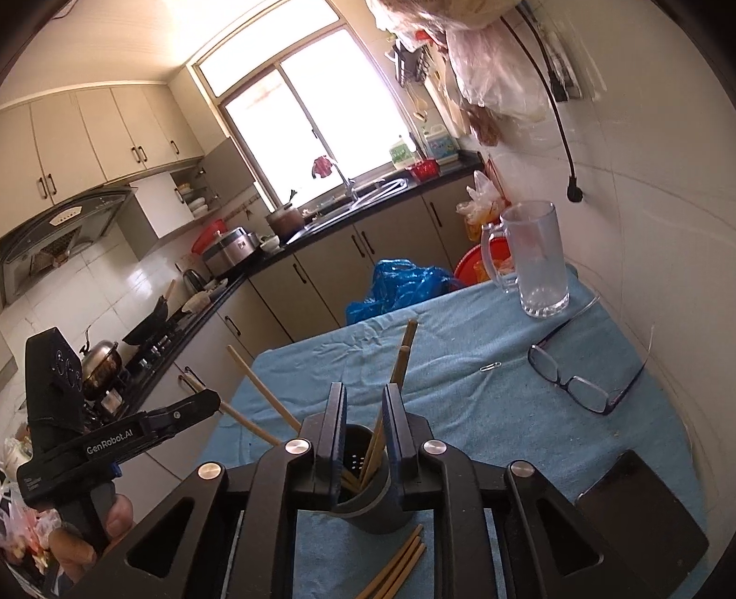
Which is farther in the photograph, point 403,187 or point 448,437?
point 403,187

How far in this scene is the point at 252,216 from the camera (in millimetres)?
1956

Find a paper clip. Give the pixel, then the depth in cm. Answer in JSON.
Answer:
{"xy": [490, 366], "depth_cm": 33.5}

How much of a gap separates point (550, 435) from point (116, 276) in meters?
1.958

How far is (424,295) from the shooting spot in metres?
0.708

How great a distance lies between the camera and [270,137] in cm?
176.5

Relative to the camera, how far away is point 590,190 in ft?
1.312

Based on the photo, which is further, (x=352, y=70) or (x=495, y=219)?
(x=352, y=70)

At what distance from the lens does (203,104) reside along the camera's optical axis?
5.008 ft

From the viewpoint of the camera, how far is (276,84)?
61.09 inches

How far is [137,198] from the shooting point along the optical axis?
1181 millimetres

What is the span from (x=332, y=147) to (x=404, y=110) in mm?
558

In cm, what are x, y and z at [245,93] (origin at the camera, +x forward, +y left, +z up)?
(159.2, 89.2, 155.8)

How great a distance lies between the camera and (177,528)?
0.044 metres

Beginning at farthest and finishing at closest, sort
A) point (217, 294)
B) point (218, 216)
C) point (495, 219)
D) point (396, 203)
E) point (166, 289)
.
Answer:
point (218, 216) → point (166, 289) → point (217, 294) → point (396, 203) → point (495, 219)

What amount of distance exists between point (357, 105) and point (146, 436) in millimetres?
2030

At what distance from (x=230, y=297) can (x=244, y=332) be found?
20.8cm

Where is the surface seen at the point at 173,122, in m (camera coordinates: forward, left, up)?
(1.442, 1.407, 1.333)
